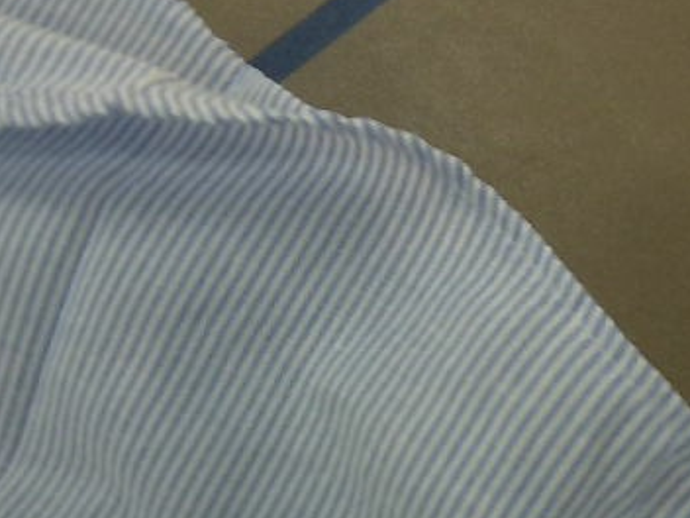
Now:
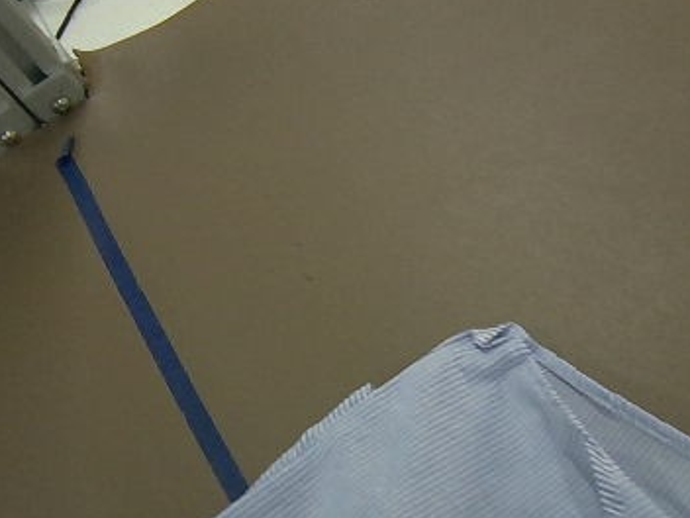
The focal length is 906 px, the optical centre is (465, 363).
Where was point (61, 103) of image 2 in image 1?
out of view
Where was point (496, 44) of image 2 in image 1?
out of view
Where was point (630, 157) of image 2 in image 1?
out of view
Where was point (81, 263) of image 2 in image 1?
out of view
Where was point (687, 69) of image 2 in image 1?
out of view
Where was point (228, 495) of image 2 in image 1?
out of view
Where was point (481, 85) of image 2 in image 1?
out of view
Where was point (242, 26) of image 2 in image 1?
out of view
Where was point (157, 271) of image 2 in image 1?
out of view
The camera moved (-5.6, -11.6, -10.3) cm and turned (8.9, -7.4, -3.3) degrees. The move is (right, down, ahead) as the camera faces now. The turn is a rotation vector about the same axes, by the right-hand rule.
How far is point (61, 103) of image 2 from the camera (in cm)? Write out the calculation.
Match in image 1: out of view, so can't triangulate
Depth ~ 48.7 cm
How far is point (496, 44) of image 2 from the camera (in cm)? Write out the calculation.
Match in image 1: out of view, so can't triangulate
Depth ~ 44.9 cm
